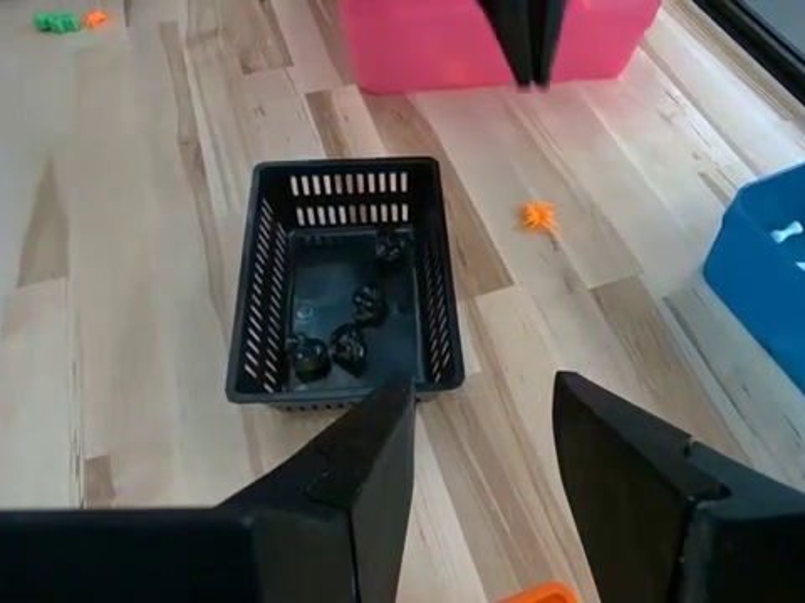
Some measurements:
In the pointing direction, the distance still to close between the jaws and the small orange spiky trinket at pixel 539,220 is 286 millimetres.
The lateral offset of the small orange spiky trinket at pixel 539,220 from the gripper fingertips is 59 millimetres to the right.
To line the gripper up with the pink bin at pixel 423,47 in its own frame, it must move 92 millimetres up.
Measured along the approach axis, the fingertips are short of the pink bin at pixel 423,47 by 367 millimetres.
